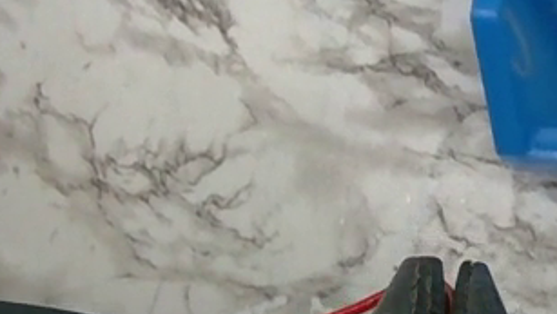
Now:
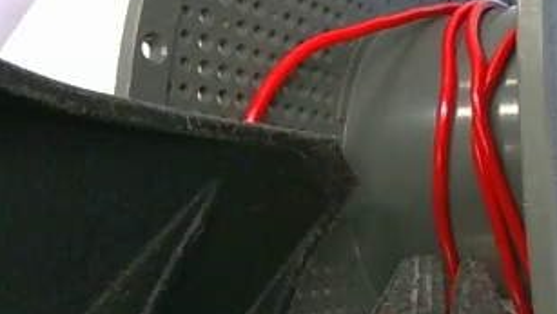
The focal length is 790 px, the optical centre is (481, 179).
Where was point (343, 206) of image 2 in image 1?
moved
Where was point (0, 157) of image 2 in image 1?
moved
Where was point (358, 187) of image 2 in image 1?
moved
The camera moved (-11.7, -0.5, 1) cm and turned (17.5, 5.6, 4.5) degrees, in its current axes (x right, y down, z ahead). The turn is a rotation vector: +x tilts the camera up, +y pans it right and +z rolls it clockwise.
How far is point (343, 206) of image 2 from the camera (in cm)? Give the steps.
Match in image 1: it moved, so can't triangulate
Estimated depth: about 15.8 cm
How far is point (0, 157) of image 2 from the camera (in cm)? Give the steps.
Match in image 1: it moved, so can't triangulate
Estimated depth: about 9.1 cm
